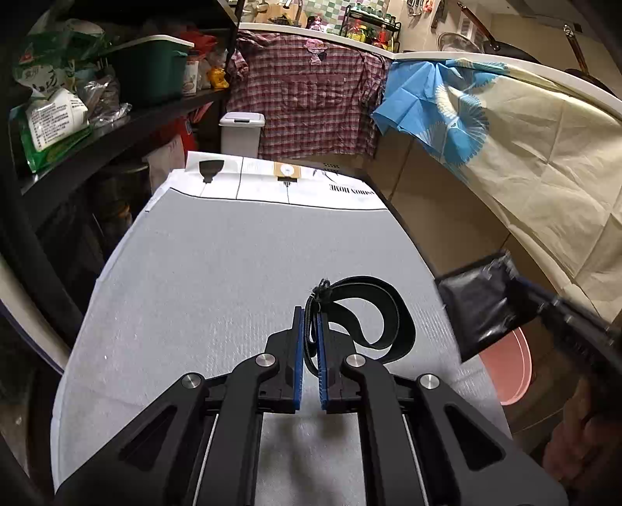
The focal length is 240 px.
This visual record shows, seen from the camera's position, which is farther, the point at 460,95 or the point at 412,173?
the point at 412,173

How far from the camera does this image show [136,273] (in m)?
0.23

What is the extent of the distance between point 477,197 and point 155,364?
2.579 ft

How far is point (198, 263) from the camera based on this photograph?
10.75 inches

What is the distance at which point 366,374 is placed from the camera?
0.221ft

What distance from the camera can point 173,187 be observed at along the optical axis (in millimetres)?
383

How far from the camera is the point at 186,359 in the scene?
181 mm

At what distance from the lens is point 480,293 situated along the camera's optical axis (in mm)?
153

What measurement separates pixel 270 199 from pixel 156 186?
1.151 ft

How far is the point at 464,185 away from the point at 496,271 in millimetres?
603

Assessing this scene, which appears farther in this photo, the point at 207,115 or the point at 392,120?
the point at 207,115

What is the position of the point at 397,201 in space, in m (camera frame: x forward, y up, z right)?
(1.005, 0.235, 0.384)

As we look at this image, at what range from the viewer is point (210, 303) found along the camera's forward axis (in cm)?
23.5

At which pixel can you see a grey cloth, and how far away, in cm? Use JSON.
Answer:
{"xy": [233, 265], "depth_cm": 28.7}

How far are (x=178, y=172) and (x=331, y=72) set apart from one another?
3.143 ft

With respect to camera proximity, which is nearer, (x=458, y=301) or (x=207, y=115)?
(x=458, y=301)

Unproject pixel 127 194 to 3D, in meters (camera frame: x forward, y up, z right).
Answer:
(0.448, 0.146, -0.454)

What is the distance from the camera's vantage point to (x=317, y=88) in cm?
98.4
